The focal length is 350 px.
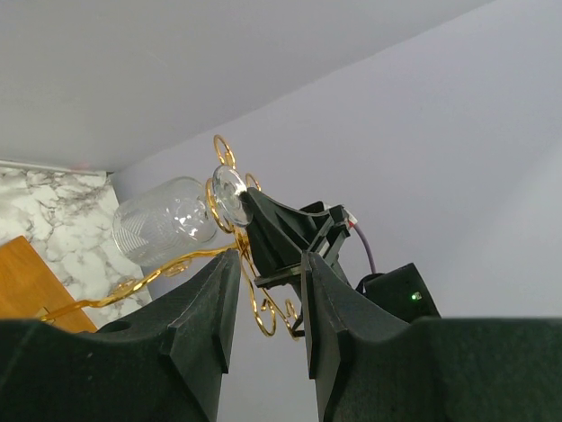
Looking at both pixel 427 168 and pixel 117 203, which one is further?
pixel 117 203

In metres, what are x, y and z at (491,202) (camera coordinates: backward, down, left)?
(-0.596, -0.014, -0.362)

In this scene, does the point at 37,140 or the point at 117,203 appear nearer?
the point at 37,140

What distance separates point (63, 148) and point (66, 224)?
12.7 centimetres

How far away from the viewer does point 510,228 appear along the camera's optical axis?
1.932ft

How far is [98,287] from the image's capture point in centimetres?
60.8

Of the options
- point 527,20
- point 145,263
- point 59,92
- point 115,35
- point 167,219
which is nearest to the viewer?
point 167,219

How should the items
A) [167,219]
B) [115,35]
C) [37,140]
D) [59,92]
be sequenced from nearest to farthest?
1. [167,219]
2. [115,35]
3. [59,92]
4. [37,140]

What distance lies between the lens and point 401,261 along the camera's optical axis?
63.8 cm

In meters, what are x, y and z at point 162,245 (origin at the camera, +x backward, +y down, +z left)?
(-0.307, 0.030, 0.103)

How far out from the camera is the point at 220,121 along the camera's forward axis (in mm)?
702

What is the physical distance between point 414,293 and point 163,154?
0.586 metres

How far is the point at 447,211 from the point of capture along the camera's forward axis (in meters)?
0.616

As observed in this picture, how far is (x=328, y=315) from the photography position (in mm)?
81

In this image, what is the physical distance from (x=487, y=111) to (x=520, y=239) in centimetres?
22.6

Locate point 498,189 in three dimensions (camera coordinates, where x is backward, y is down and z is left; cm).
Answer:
(-59.3, -3.7, -37.2)

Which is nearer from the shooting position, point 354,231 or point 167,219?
point 167,219

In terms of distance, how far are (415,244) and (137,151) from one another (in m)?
0.561

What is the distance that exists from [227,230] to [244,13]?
0.277m

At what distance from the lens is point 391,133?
2.097 ft

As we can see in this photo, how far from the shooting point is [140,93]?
1.653 ft

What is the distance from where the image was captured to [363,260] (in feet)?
2.149

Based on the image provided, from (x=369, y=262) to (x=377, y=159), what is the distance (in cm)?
19.0
